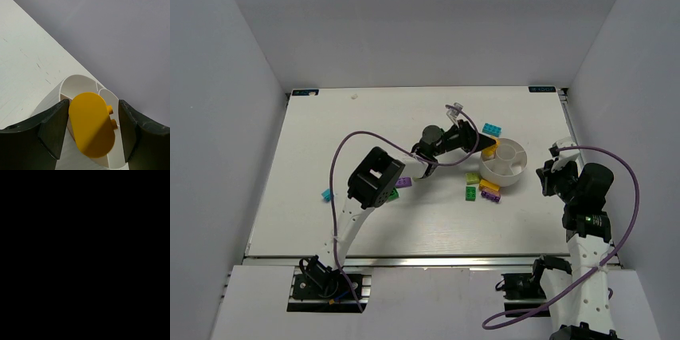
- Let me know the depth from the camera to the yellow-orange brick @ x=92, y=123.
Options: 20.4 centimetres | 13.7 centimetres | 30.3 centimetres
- 13.7 centimetres
